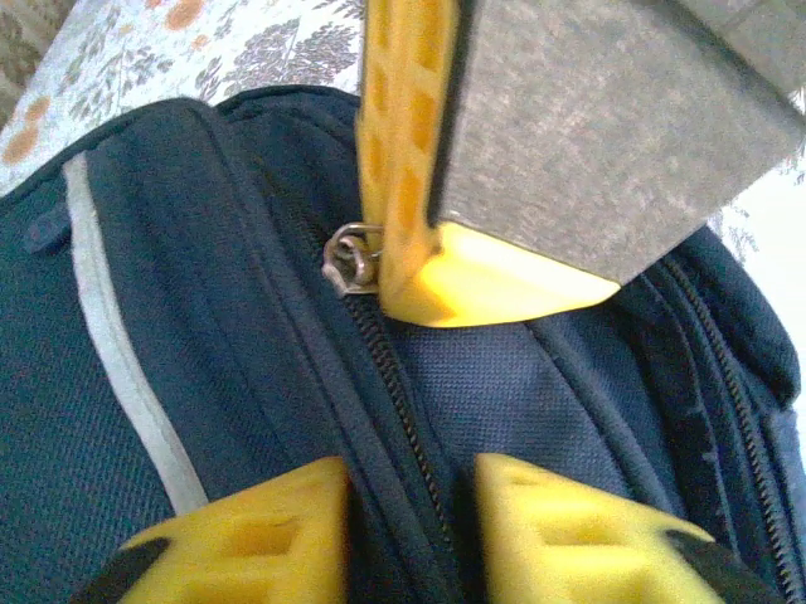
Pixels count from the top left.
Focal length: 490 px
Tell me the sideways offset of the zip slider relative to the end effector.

1.2 cm left.

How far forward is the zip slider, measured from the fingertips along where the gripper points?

Approx. 1.6 cm.

